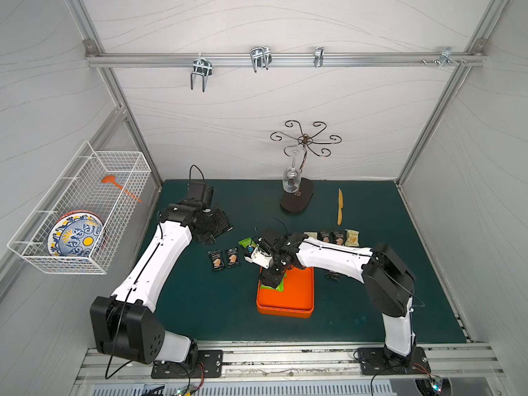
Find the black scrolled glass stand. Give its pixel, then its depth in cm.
(296, 202), 115.5 cm
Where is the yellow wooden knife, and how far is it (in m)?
(340, 200), 1.165 m
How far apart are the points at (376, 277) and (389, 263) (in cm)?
5.6
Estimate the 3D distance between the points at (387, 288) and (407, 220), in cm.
72.4
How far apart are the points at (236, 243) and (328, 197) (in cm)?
47.3
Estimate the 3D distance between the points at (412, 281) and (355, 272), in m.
0.129
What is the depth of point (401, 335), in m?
0.585
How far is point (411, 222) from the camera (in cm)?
109.3
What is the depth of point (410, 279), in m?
0.531
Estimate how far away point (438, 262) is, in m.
1.020
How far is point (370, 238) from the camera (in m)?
1.032
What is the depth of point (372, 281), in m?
0.482
